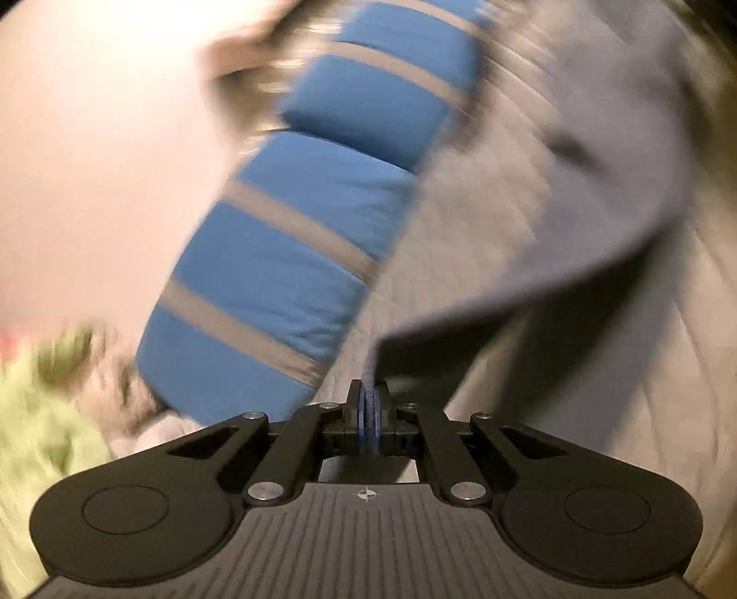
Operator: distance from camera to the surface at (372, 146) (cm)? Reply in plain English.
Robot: In camera coordinates, the surface at (372, 146) has a depth of 59.7 cm.
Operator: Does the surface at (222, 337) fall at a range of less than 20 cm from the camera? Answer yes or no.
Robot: no
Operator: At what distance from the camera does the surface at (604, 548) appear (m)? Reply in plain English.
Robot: In camera coordinates, the surface at (604, 548) has a depth of 0.037 m.
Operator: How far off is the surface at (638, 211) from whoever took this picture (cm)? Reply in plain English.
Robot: Measured from the camera, the surface at (638, 211) is 19.5 cm away.
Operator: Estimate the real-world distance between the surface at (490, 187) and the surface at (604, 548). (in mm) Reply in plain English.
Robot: Taking depth into account, the surface at (490, 187) and the surface at (604, 548) are 425 mm apart.
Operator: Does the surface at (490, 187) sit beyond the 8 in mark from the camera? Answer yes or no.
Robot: yes
